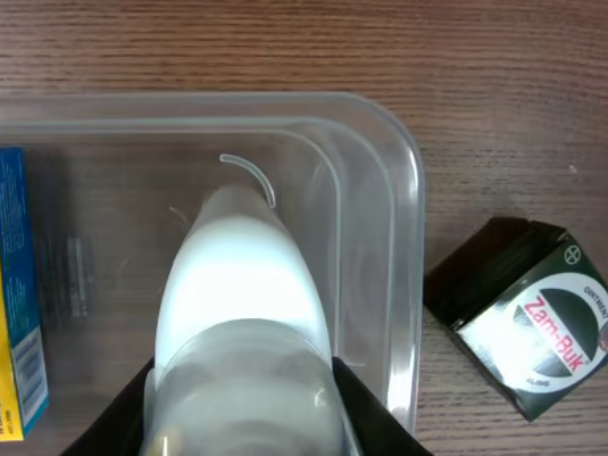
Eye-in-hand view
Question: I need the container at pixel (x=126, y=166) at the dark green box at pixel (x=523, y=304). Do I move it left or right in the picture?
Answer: Right.

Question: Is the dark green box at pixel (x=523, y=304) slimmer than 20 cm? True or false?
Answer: True.

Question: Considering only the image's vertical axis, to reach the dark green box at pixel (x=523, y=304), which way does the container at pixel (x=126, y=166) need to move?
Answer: Down.

